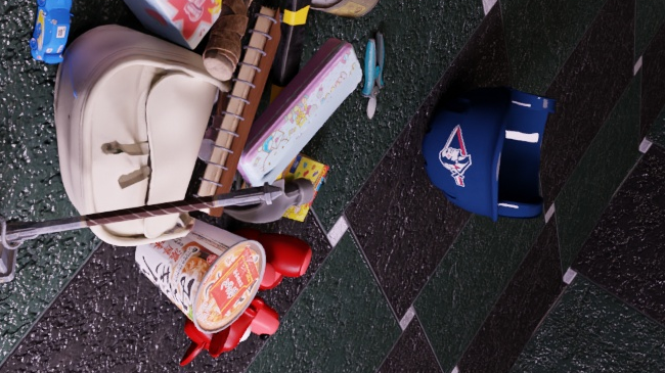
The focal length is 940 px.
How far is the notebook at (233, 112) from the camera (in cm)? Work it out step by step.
Opposite edges: (270, 7), (209, 195)
Actual size ≈ 21.5 cm
Size in the image = √((270 − 209)² + (195 − 7)²) = 198 px
Depth = focal length × actual size / size in the image = 940 × 21.5 / 198 = 102.1 cm
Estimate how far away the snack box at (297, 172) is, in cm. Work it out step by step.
Opposite edges: (313, 158), (284, 218)
Actual size ≈ 9.3 cm
Size in the image = √((313 − 284)² + (218 − 158)²) = 67 px
Depth = focal length × actual size / size in the image = 940 × 9.3 / 67 = 130.5 cm
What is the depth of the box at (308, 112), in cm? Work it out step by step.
Opposite edges: (353, 47), (242, 177)
Actual size ≈ 21.1 cm
Size in the image = √((353 − 242)² + (177 − 47)²) = 171 px
Depth = focal length × actual size / size in the image = 940 × 21.1 / 171 = 116.0 cm
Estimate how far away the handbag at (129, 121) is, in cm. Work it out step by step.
Opposite edges: (126, 26), (126, 246)
Actual size ≈ 22.4 cm
Size in the image = 246 − 26 = 220 px
Depth = focal length × actual size / size in the image = 940 × 22.4 / 220 = 95.7 cm
